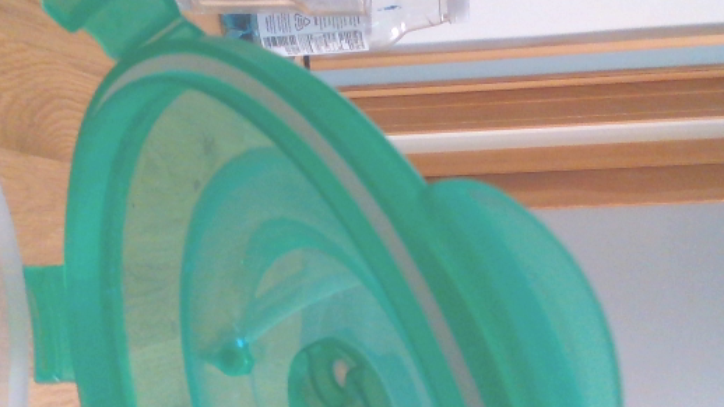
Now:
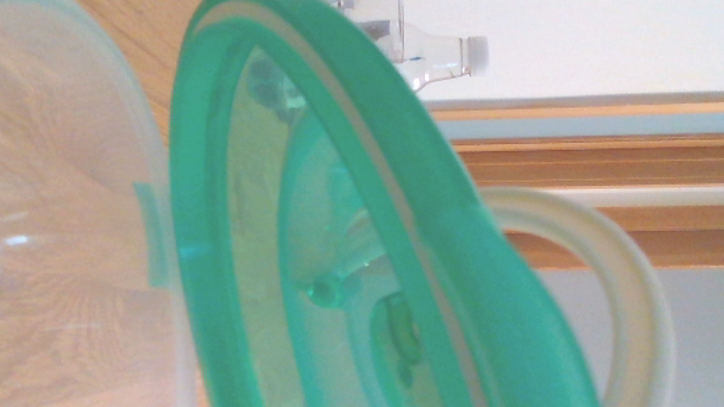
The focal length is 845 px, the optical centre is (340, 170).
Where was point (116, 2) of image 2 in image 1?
out of view
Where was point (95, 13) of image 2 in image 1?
out of view
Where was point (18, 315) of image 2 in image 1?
out of view
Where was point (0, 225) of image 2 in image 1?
out of view
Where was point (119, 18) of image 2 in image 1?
out of view
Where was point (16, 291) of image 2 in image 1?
out of view
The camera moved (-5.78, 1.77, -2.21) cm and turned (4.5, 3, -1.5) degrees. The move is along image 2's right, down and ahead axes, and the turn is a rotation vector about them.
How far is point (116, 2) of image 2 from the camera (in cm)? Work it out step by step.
Same point in image 1: out of view, so can't triangulate
Estimated depth ≈ 44.0 cm
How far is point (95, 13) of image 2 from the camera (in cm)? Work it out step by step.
Same point in image 1: out of view, so can't triangulate
Estimated depth ≈ 41.2 cm
